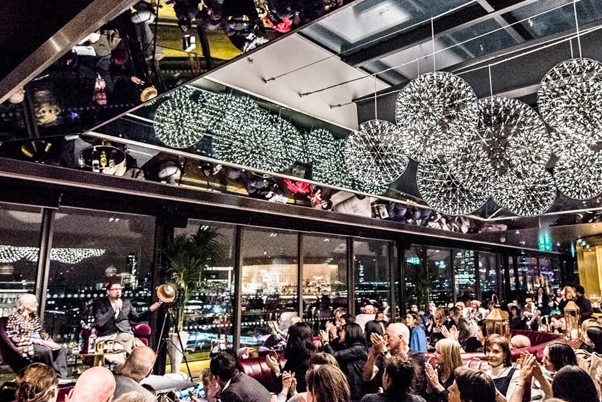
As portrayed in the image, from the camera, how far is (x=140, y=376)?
397 centimetres

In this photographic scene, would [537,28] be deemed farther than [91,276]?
No

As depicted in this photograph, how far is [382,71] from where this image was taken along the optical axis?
21.2 ft

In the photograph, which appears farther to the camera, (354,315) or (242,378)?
(354,315)

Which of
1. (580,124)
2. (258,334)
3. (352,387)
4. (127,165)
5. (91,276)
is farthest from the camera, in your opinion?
(258,334)

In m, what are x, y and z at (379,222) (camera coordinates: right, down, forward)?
(1.74, 0.45, 10.18)

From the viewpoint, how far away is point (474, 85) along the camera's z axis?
6536 mm

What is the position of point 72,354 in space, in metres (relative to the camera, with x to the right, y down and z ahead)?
(-3.32, 2.25, 7.50)

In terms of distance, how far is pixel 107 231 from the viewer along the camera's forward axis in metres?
8.02

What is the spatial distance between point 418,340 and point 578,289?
29.0 feet

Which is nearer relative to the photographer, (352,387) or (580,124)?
(580,124)

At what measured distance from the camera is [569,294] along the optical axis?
9.77 m

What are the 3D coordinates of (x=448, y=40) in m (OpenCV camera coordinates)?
(1.80, -1.94, 5.58)

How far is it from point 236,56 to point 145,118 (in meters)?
2.96

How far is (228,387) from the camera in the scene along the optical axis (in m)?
3.49

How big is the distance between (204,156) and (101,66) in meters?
3.58

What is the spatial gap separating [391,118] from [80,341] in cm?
568

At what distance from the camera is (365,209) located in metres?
9.33

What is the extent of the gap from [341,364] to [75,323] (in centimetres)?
439

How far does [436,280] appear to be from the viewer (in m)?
14.1

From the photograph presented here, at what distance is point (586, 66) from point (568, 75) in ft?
0.60

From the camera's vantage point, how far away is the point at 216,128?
577cm

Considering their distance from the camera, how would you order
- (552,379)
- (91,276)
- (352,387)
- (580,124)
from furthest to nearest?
(91,276) → (352,387) → (580,124) → (552,379)
